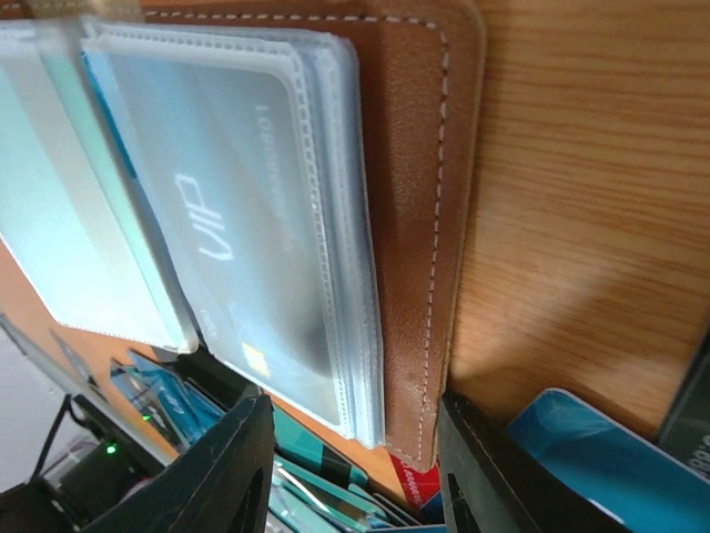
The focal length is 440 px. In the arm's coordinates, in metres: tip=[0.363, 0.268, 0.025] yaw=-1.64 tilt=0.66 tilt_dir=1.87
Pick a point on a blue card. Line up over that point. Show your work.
Blue card: pixel (588, 439)
Spot straight below the gripper: (367, 402)
Gap right in the picture ≈ 0.040 m
Gap up in the picture ≈ 0.015 m, ignoring height (the point only appears below the landing spot because of the viewpoint)
Picture right, in the arm's axes = (cos(yaw), sin(yaw)) = (cos(-1.64), sin(-1.64)) = (-0.069, -0.998)
Picture up, in the arm's axes = (-sin(yaw), cos(yaw)) = (0.998, -0.069)
Move = gap right · picture right + gap up · picture up = 0.040 · (-0.069, -0.998) + 0.015 · (0.998, -0.069) = (0.012, -0.041) m
New position = tip + move = (0.363, 0.268) + (0.012, -0.041) = (0.375, 0.227) m
Distance to move = √(0.012² + (-0.041)²) = 0.043 m
Lined up before the move (within 0.02 m)? 0.043 ≥ 0.02, so no
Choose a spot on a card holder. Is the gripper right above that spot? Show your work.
Card holder: pixel (427, 178)
Spot straight below the gripper: (367, 402)
Gap right in the picture ≈ 0.006 m
Gap up in the picture ≈ 0.056 m
Picture right, in the arm's axes = (cos(yaw), sin(yaw)) = (cos(-1.64), sin(-1.64)) = (-0.069, -0.998)
Picture up, in the arm's axes = (-sin(yaw), cos(yaw)) = (0.998, -0.069)
Move = gap right · picture right + gap up · picture up = 0.006 · (-0.069, -0.998) + 0.056 · (0.998, -0.069) = (0.055, -0.010) m
New position = tip + move = (0.363, 0.268) + (0.055, -0.010) = (0.418, 0.258) m
Distance to move = √(0.055² + (-0.010)²) = 0.056 m
Lined up (within 0.02 m)? 0.056 ≥ 0.02, so no
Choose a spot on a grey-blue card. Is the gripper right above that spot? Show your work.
Grey-blue card: pixel (239, 239)
Spot straight below the gripper: (367, 402)
Gap right in the picture ≈ -0.030 m
Gap up in the picture ≈ 0.034 m
Picture right, in the arm's axes = (cos(yaw), sin(yaw)) = (cos(-1.64), sin(-1.64)) = (-0.069, -0.998)
Picture up, in the arm's axes = (-sin(yaw), cos(yaw)) = (0.998, -0.069)
Move = gap right · picture right + gap up · picture up = -0.030 · (-0.069, -0.998) + 0.034 · (0.998, -0.069) = (0.036, 0.028) m
New position = tip + move = (0.363, 0.268) + (0.036, 0.028) = (0.399, 0.296) m
Distance to move = √(0.036² + 0.028²) = 0.046 m
Lined up (within 0.02 m)? 0.046 ≥ 0.02, so no
